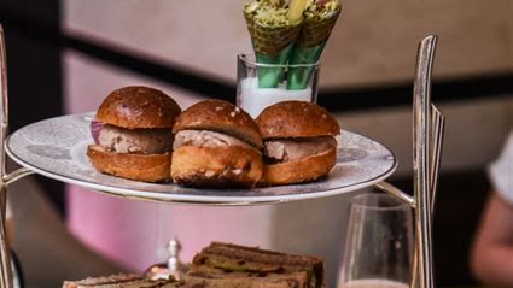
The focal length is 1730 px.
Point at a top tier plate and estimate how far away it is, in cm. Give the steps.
Location: (75, 168)
Edge pixels: (10, 153), (383, 178)
Span in pixels = sqrt((383 - 10)^2 + (178 - 153)^2) = 374 px
True span ≈ 23.9 cm
Distance = focal length * true span / span in pixels = 1730 * 23.9 / 374 = 110.6 cm
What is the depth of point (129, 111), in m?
1.116
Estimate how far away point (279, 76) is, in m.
1.156
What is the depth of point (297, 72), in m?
1.151
